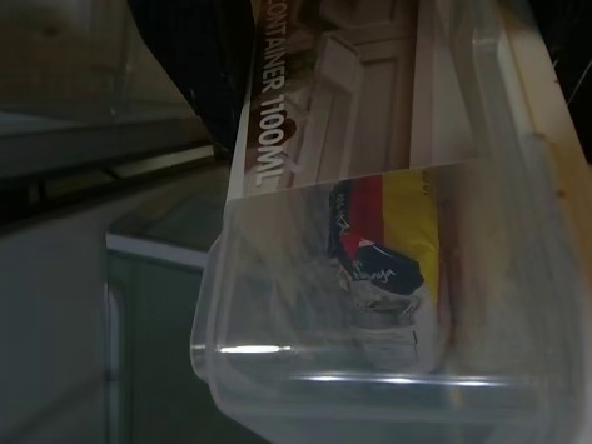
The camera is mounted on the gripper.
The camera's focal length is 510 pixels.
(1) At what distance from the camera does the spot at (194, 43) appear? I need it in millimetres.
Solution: 72
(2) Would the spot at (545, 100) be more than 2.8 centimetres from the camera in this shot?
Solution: yes
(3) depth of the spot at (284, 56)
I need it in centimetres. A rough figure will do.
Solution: 9
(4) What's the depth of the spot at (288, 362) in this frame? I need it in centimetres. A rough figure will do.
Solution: 8
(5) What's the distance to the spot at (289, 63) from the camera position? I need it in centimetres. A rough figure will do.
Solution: 9
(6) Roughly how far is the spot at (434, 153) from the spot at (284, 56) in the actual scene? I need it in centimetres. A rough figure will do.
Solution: 3
